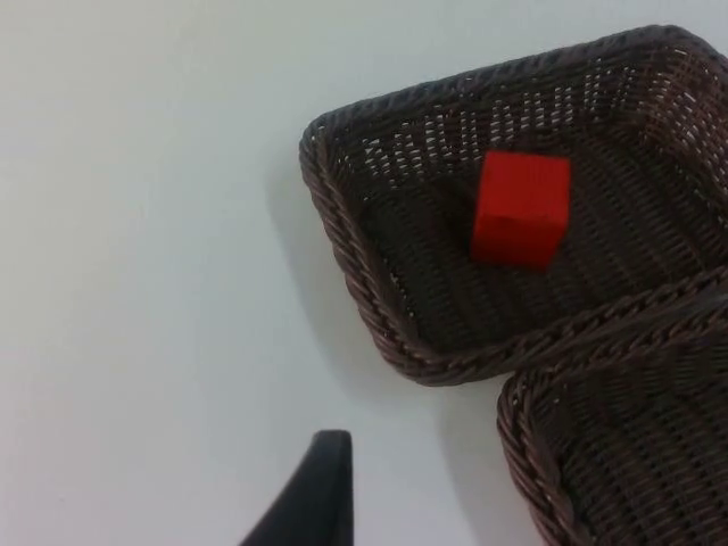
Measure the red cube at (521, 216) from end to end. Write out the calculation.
Physical size ≈ 6.6 cm
Edge pixels: (515, 264), (530, 154)
Apparent size = sqrt((530 - 515)^2 + (264 - 154)^2) = 111 px
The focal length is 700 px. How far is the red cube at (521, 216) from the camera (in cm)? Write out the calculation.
Distance = focal length * physical size / apparent size = 700 * 6.6 / 111 = 41.6 cm
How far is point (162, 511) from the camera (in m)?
0.38
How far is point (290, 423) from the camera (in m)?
0.40
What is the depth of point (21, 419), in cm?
39.8
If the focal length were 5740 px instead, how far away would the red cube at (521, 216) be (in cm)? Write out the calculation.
Distance = focal length * physical size / apparent size = 5740 * 6.6 / 111 = 341.3 cm
